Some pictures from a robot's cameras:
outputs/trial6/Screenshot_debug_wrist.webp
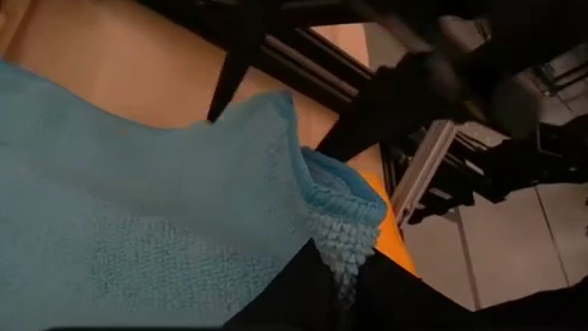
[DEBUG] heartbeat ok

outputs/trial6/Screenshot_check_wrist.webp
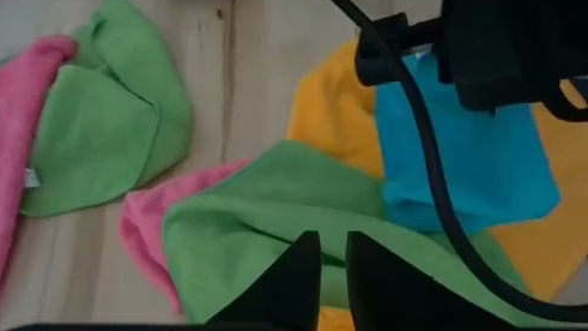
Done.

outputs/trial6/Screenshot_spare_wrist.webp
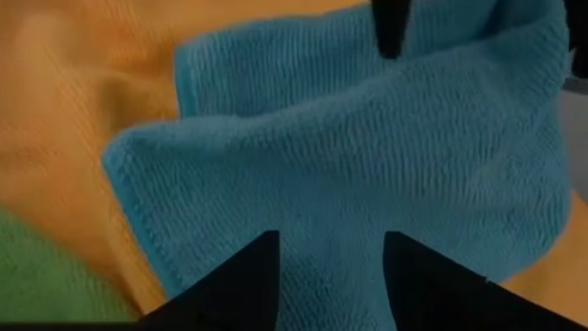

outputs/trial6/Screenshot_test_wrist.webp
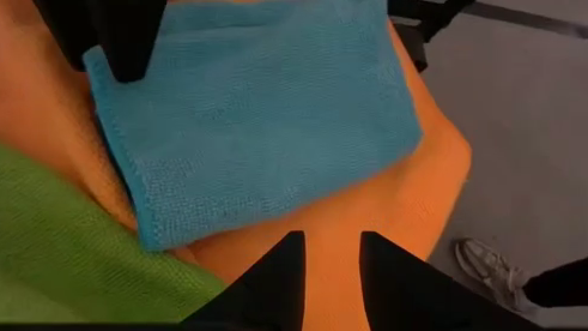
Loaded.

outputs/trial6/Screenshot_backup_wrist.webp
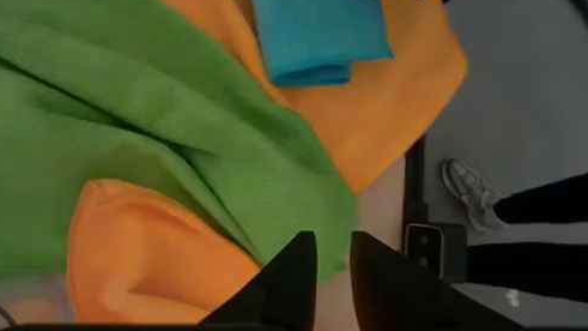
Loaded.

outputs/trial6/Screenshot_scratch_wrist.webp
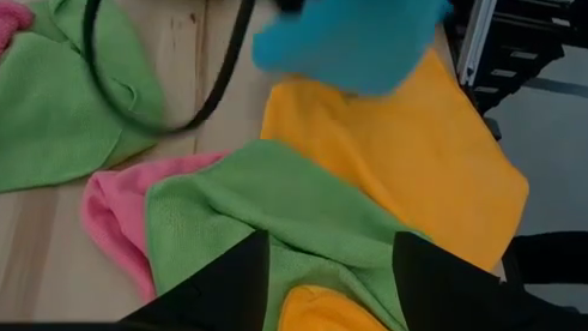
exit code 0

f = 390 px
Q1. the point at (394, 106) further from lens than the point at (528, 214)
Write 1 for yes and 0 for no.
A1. 0

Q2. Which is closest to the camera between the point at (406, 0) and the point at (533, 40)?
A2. point at (406, 0)

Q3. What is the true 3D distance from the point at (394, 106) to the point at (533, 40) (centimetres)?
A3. 30.5

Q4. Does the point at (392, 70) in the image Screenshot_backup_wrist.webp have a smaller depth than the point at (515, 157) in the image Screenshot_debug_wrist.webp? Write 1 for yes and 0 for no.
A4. 1

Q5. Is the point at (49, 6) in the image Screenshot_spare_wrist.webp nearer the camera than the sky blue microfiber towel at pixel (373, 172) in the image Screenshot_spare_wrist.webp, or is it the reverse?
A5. sky blue microfiber towel at pixel (373, 172) in the image Screenshot_spare_wrist.webp

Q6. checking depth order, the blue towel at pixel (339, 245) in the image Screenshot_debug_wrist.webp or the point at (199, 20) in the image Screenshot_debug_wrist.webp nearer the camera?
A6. blue towel at pixel (339, 245) in the image Screenshot_debug_wrist.webp

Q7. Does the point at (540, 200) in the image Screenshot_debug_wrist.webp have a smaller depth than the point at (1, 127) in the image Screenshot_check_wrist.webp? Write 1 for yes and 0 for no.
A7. 0

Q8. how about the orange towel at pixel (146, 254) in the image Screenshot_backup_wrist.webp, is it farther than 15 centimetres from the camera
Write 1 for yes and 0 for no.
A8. 1

